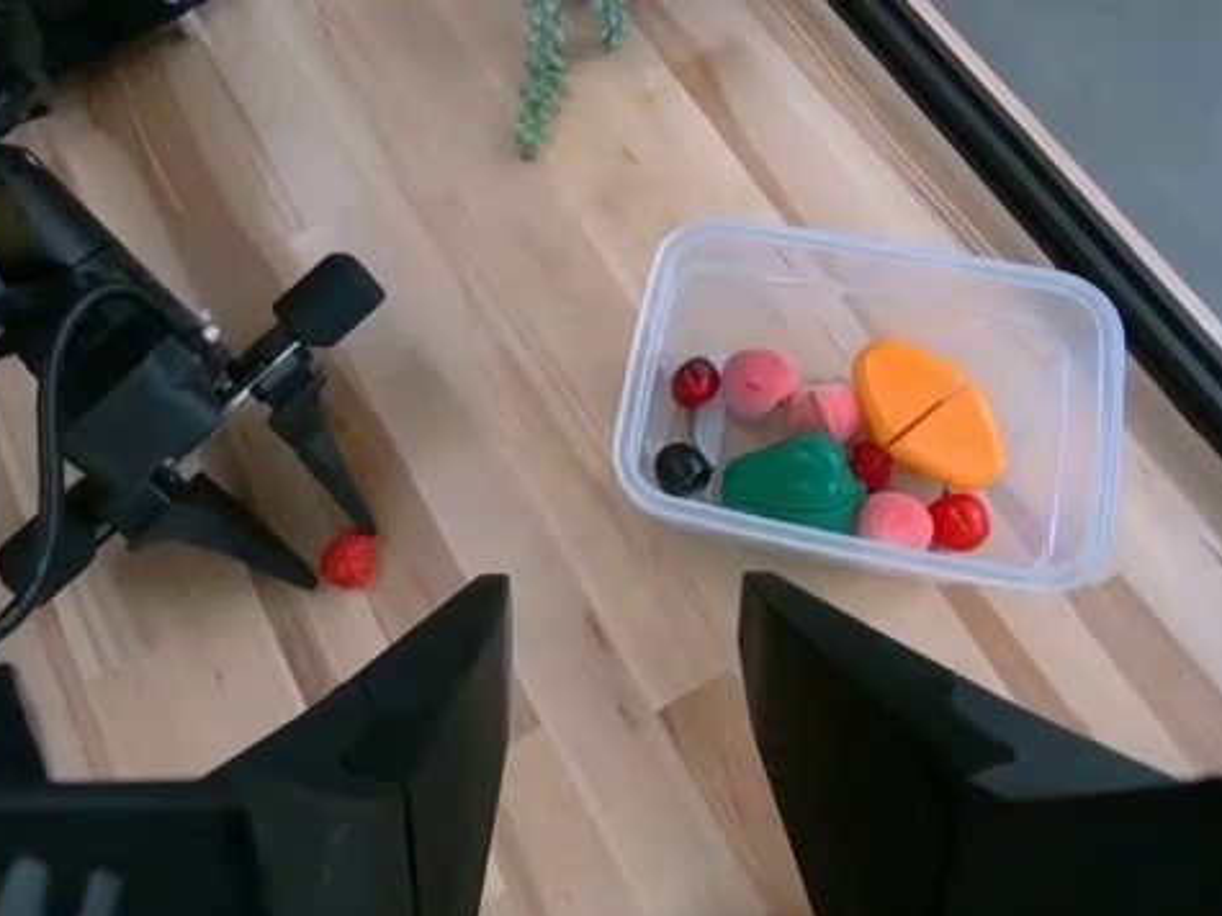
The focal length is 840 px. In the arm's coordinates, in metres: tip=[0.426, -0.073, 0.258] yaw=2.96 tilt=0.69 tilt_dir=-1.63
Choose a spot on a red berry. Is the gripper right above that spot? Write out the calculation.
Red berry: at (348, 554)
Where the gripper would land: (646, 708)
Offset right in the image: about -0.128 m
Offset up in the image: about 0.064 m
Image right, in the arm's axes = (cos(yaw), sin(yaw)) = (cos(2.96), sin(2.96)) = (-0.984, 0.181)
Image up, in the arm's axes = (-sin(yaw), cos(yaw)) = (-0.181, -0.984)
Move = offset right * image right + offset up * image up = -0.128 * (-0.984, 0.181) + 0.064 * (-0.181, -0.984) = (0.114, -0.086) m
Goal = tip + move = (0.426, -0.073) + (0.114, -0.086) = (0.540, -0.159) m
Distance to move = sqrt(0.114^2 + (-0.086)^2) = 0.143 m
Lined up (within 0.02 m)? 0.143 >= 0.02, so no
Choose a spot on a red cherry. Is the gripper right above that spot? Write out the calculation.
Red cherry: at (960, 515)
Where the gripper would land: (646, 708)
Offset right in the image: about 0.134 m
Offset up in the image: about 0.075 m
Image right, in the arm's axes = (cos(yaw), sin(yaw)) = (cos(2.96), sin(2.96)) = (-0.984, 0.181)
Image up, in the arm's axes = (-sin(yaw), cos(yaw)) = (-0.181, -0.984)
Move = offset right * image right + offset up * image up = 0.134 * (-0.984, 0.181) + 0.075 * (-0.181, -0.984) = (-0.145, -0.050) m
Goal = tip + move = (0.426, -0.073) + (-0.145, -0.050) = (0.281, -0.123) m
Distance to move = sqrt((-0.145)^2 + (-0.050)^2) = 0.153 m
Lined up (within 0.02 m)? 0.153 >= 0.02, so no
